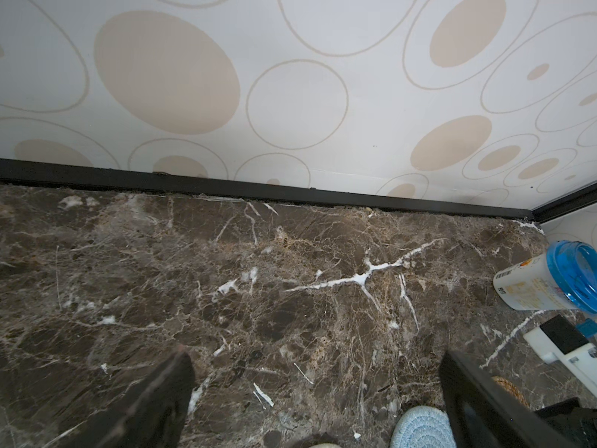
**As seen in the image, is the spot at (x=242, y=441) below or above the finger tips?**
below

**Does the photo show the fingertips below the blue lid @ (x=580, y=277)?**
yes

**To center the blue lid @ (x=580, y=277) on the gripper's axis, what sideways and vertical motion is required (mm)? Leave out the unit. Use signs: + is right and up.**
341, -116

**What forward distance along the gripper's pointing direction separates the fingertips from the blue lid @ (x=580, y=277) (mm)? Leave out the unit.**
197

